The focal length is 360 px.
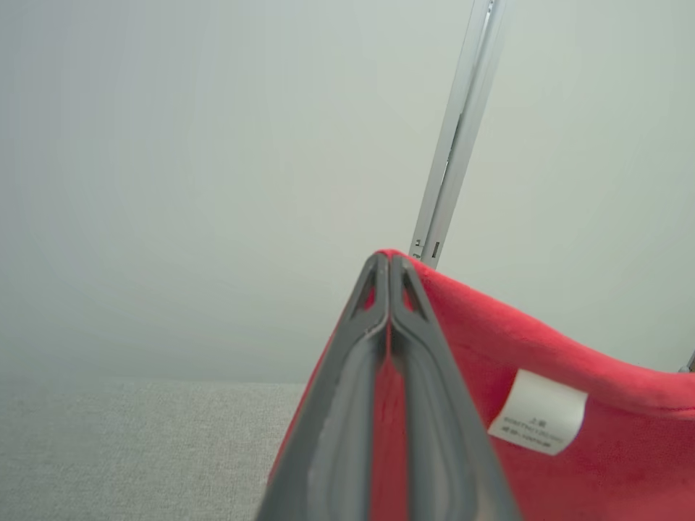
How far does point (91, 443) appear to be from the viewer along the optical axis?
27.2 cm

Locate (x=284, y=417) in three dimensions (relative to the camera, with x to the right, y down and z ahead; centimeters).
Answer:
(-5.7, 14.3, 33.1)

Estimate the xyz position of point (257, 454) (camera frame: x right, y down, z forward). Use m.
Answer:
(-0.071, 0.154, 0.289)

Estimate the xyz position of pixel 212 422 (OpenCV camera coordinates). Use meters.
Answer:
(-0.114, 0.138, 0.311)

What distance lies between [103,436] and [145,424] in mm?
28

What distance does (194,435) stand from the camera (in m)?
0.293

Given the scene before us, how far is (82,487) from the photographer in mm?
241

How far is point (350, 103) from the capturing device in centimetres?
42.1

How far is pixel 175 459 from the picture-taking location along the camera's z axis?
0.888 ft

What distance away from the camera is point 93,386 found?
1.066 ft

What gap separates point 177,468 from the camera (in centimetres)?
26.4

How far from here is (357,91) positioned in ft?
1.374

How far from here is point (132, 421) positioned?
0.297 m
